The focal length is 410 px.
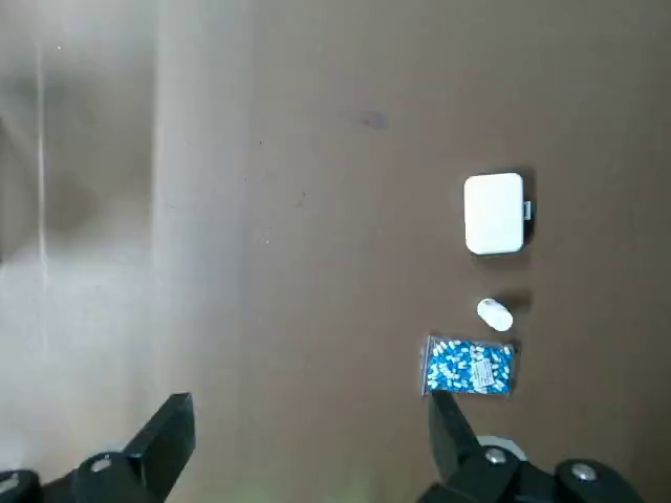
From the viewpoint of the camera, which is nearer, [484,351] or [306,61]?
[306,61]

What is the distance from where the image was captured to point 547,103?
55.8cm

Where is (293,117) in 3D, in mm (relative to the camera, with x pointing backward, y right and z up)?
(-563, -61, 188)

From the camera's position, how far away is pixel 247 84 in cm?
55.6

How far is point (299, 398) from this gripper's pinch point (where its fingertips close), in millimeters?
512

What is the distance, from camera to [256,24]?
0.54 m

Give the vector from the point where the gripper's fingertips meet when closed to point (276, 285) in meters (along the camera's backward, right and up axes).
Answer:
(-0.449, -0.082, 0.007)

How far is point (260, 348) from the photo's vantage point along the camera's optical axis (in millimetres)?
621

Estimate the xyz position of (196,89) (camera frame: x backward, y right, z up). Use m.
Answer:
(-0.557, -0.194, 0.226)

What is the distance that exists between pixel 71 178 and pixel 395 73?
1.585 feet

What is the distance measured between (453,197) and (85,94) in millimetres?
536

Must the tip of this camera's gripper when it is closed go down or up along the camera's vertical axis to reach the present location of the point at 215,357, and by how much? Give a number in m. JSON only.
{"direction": "down", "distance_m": 0.107}

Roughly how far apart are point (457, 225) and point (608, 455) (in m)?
0.45

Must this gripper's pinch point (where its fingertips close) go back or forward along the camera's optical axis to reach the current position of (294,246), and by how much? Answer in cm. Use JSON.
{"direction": "forward", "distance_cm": 43.9}

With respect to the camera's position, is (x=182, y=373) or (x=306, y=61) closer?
(x=306, y=61)

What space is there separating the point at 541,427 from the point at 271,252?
507 mm

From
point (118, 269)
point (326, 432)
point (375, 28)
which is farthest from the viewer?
point (326, 432)

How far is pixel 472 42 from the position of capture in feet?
1.79

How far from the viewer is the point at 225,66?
552mm

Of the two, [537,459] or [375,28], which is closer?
[375,28]

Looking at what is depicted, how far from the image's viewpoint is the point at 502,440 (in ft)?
2.11

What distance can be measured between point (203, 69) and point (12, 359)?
1.753 ft

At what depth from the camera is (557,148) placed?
56.8 centimetres

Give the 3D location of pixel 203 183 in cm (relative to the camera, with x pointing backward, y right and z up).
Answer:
(-58.0, -19.0, 9.9)

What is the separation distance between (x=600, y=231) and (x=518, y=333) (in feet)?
0.63

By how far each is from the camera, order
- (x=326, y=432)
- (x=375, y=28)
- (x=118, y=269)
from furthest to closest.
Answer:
(x=326, y=432)
(x=118, y=269)
(x=375, y=28)

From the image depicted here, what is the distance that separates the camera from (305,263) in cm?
59.8
